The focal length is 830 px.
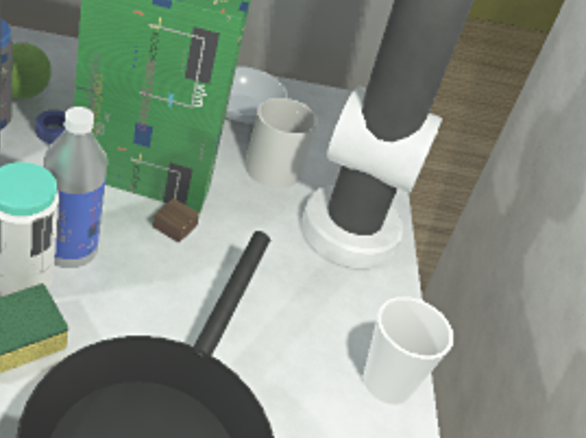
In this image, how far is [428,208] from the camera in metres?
2.167

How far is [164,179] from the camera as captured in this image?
1.037m

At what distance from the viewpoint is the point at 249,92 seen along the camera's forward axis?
4.171 feet

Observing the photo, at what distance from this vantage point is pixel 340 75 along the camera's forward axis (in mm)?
1409

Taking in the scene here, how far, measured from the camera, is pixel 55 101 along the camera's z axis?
3.811 feet

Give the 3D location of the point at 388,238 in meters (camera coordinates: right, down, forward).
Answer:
(0.115, 0.022, 1.062)

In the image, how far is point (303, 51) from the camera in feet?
4.519

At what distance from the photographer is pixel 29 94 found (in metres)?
1.122

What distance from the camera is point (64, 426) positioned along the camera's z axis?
0.805 m

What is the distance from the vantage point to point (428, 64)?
0.859m

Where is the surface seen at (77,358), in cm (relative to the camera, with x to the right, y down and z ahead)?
(-21.4, 13.9, 81.8)
